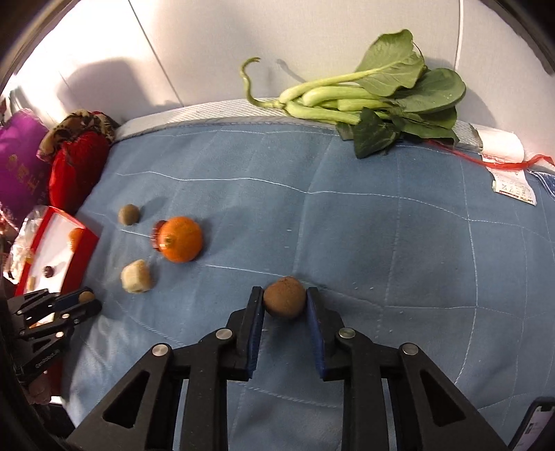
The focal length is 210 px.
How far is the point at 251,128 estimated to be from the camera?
8.18 inches

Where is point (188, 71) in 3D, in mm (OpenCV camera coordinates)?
(-135, -239, 217)

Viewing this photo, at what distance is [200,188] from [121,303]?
0.133m

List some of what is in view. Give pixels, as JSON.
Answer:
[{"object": "purple bag", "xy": [17, 167]}]

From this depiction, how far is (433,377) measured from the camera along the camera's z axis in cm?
4.6

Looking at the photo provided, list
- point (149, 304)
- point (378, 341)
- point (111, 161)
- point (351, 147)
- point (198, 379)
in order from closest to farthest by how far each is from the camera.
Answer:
point (198, 379) → point (378, 341) → point (149, 304) → point (351, 147) → point (111, 161)

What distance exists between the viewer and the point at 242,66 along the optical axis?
176 millimetres

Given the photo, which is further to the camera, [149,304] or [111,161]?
[111,161]

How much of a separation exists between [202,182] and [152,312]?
123mm

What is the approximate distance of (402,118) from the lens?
0.473 ft

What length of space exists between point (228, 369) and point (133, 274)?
0.419 ft

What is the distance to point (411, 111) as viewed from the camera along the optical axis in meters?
0.122

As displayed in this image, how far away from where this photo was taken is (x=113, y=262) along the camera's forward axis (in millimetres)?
170

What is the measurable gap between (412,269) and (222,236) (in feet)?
0.440

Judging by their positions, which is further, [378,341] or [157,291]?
[157,291]

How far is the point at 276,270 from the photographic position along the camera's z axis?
0.136 metres

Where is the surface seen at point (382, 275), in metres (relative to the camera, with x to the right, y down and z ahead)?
(0.061, 0.023, 0.119)

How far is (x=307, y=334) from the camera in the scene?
0.376 feet
